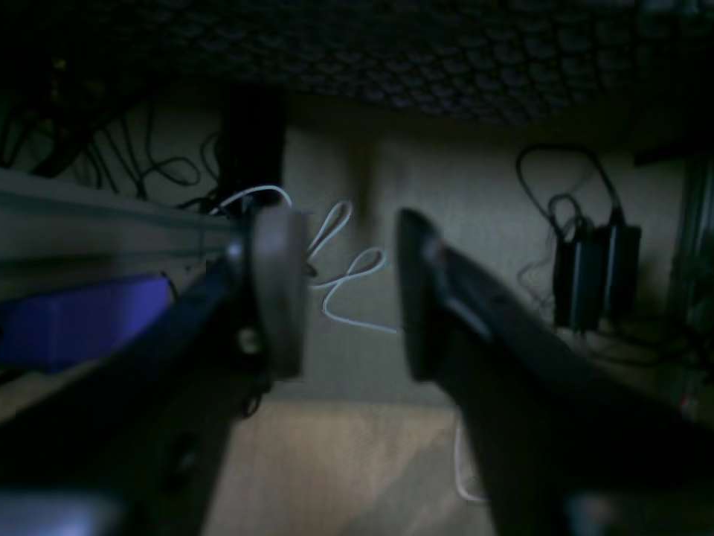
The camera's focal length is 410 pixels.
What's the distance from my viewpoint to the spot at (698, 212) (mm)? A rough figure will do. Spell it out.
Nine hundred twenty-one millimetres
Between the spot at (448, 145) and the black adapter at (591, 271), how far is it (mm)? A rough figure will do. Spell it out.
Four hundred thirty-one millimetres
Estimate the camera's range to the spot at (219, 195). Report lengths in mm. A rough figure will do. Spell it out.
Eight hundred sixty-five millimetres
